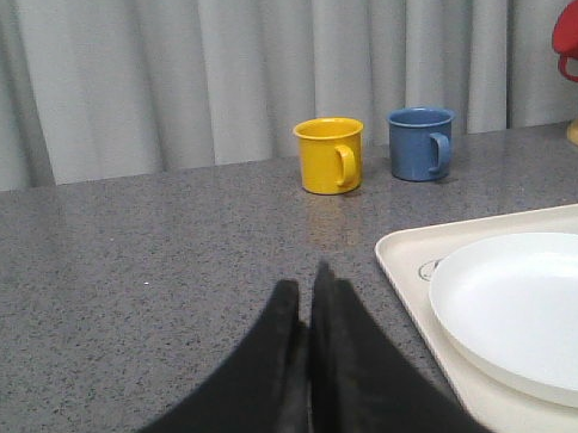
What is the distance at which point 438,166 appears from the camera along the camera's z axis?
63.4 centimetres

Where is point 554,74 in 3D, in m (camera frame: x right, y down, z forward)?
(0.369, -0.197, 0.793)

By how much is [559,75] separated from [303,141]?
41.1 centimetres

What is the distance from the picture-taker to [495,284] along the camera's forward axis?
445 millimetres

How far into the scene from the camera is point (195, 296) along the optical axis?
0.476m

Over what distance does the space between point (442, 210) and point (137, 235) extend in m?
0.307

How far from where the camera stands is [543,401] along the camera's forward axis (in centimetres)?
33.1

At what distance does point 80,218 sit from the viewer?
65.1 cm

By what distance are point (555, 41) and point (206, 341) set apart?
552 mm

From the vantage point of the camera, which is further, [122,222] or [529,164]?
[529,164]

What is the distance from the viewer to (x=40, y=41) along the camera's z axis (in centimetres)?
68.7

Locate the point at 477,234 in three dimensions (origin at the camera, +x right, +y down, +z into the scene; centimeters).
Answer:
(16.8, 1.6, 51.9)

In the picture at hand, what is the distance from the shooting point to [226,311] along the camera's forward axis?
45.0cm

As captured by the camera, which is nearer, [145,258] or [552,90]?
[145,258]

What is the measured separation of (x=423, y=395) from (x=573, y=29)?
2.291ft

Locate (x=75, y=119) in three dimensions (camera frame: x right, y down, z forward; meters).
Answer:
(-0.261, -0.119, 0.729)

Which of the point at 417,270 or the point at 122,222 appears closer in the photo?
the point at 417,270

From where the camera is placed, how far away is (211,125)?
0.765 m

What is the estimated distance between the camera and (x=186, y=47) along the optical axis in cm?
72.8

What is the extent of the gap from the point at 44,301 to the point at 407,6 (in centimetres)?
54.1

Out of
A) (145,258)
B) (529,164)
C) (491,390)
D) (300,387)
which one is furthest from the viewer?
(529,164)

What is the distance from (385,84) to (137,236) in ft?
1.277

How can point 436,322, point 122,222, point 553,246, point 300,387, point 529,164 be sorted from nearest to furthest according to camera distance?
point 300,387
point 436,322
point 553,246
point 122,222
point 529,164
